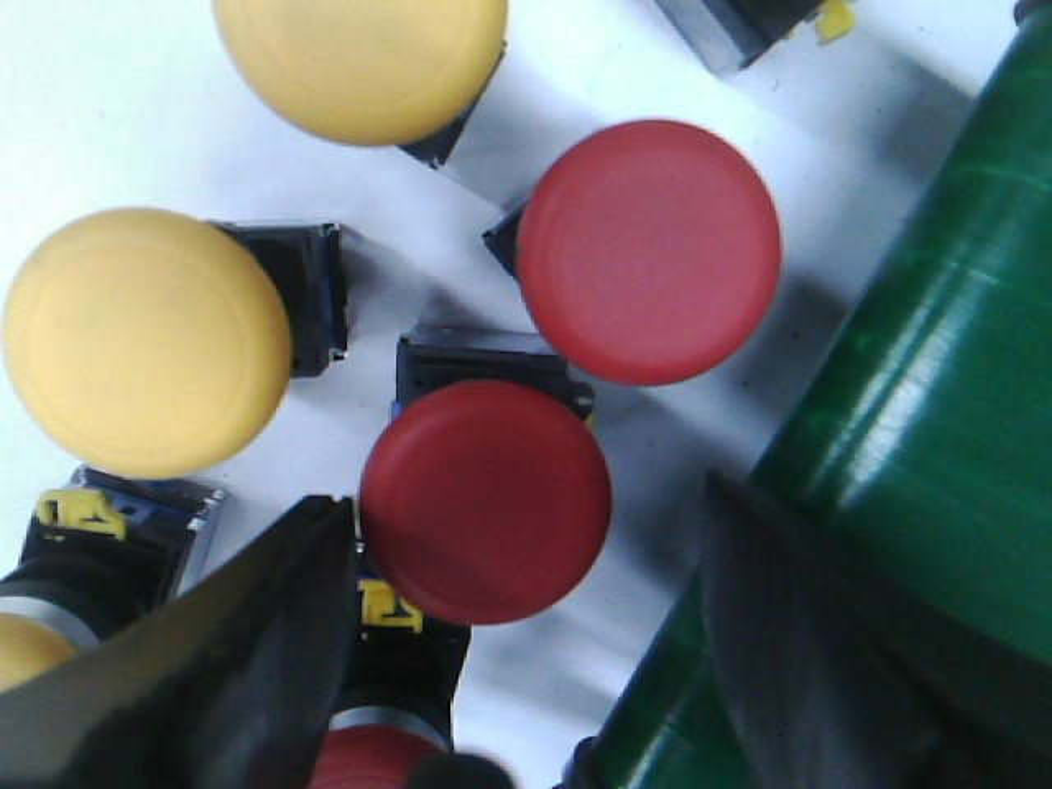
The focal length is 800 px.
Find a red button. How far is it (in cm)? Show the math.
Pixel: (648, 262)
Endpoints: (555, 346), (743, 158)
Size in the image = sqrt((743 - 555)^2 + (346 - 158)^2) = 266 px
True size: about 3.7 cm
Depth = focal length * true size / size in the image = 800 * 3.7 / 266 = 11.1 cm
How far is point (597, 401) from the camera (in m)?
0.20
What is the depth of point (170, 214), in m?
0.11
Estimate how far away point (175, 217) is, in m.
0.11
